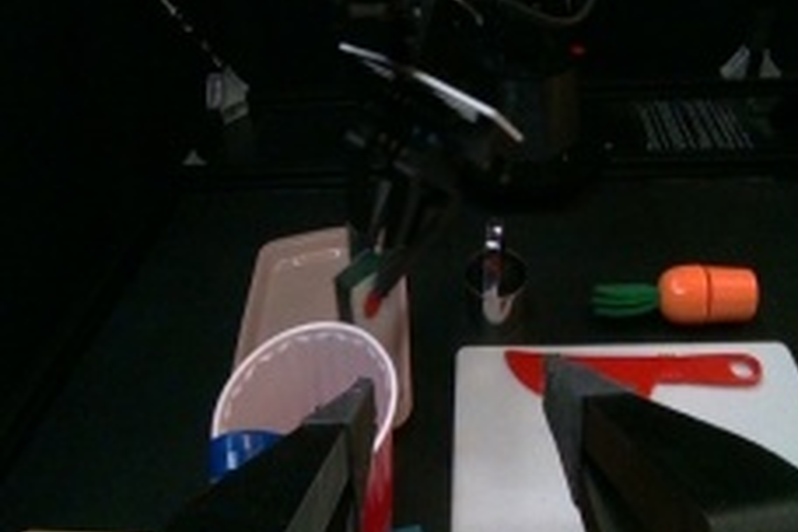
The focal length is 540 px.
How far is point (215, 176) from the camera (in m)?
0.56
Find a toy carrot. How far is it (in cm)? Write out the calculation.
Location: (687, 292)
Edges: (593, 294), (757, 294)
Size in pixels = 757 - 593 = 164 px
Real size: about 11.1 cm
Distance from the camera = focal length * real size / size in pixels = 540 * 11.1 / 164 = 36.5 cm
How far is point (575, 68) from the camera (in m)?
0.50
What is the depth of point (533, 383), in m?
0.38
